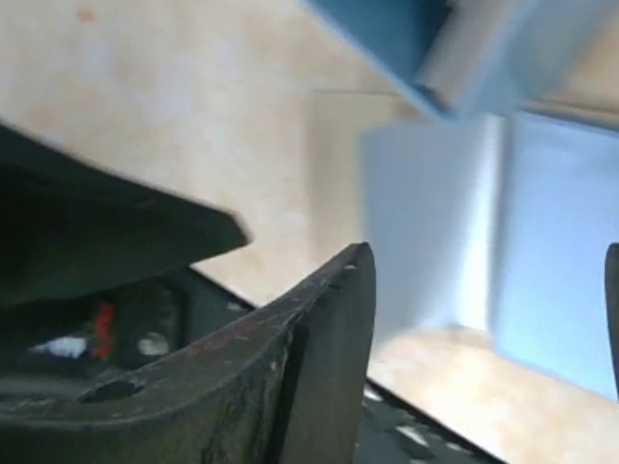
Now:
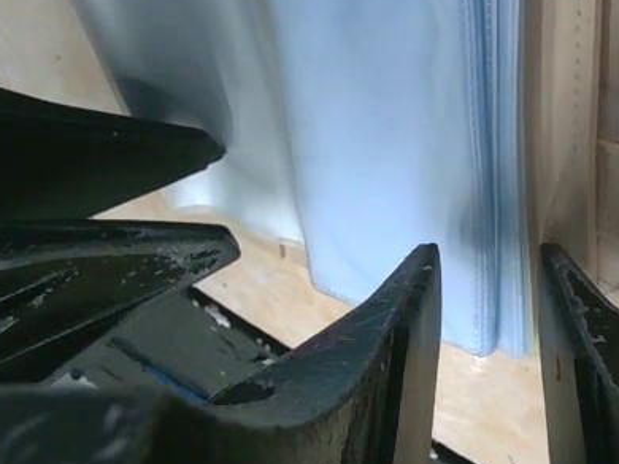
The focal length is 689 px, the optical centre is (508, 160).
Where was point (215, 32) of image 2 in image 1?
[455, 173]
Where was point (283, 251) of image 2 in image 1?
[455, 338]
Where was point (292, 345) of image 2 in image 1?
[435, 415]
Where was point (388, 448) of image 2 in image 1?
on the gripper
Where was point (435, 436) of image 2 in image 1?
out of view
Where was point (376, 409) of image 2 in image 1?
on the gripper
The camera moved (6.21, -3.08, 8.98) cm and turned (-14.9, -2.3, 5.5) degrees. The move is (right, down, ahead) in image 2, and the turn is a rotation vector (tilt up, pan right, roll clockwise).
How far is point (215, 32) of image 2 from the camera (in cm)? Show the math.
In image 1: (455, 173)
Lens distortion: small
With the camera's turn undone = (455, 173) rotated by (14.9, 2.3, -5.5) degrees = (474, -5)
Disparity in x = 474 − 215 = 259 px
Pixels from centre = 474 − 508 = -34 px
Depth = (focal length × move right − pixels from centre × move ahead) / disparity = (689 × 6.21 − (-34) × 8.98) / 259 = (4278.69 − (-305.32)) / 259 = 4584.01 / 259 = 17.7 cm
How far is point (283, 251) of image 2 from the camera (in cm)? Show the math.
In image 1: (455, 338)
Lens distortion: small
With the camera's turn undone = (455, 338) rotated by (14.9, 2.3, -5.5) degrees = (492, 158)
Disparity in x = 492 − 283 = 209 px
Pixels from centre = 492 − 508 = -16 px
Depth = (focal length × move right − pixels from centre × move ahead) / disparity = (689 × 6.21 − (-16) × 8.98) / 209 = (4278.69 − (-143.68)) / 209 = 4422.37 / 209 = 21.2 cm
